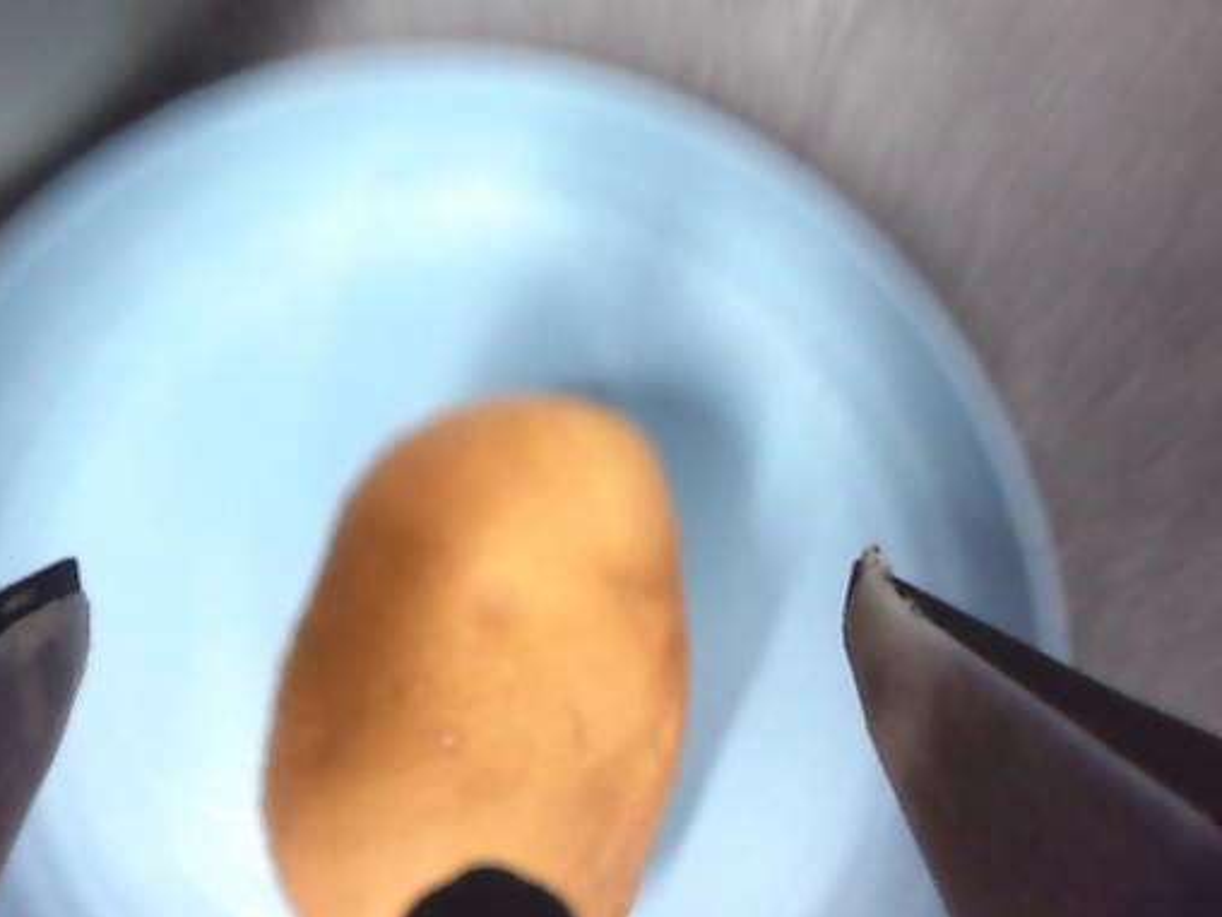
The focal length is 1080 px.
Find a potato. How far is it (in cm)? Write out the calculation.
Position in the image: (482, 706)
Edges: (475, 407), (475, 865)
Size in pixels = 865 - 407 = 458 px
Real size: about 6.1 cm
Depth = focal length * real size / size in pixels = 1080 * 6.1 / 458 = 14.4 cm
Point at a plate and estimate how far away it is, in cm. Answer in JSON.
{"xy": [337, 249], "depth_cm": 20.9}
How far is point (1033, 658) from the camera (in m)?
0.086
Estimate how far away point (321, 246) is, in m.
0.209
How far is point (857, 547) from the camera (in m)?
0.190
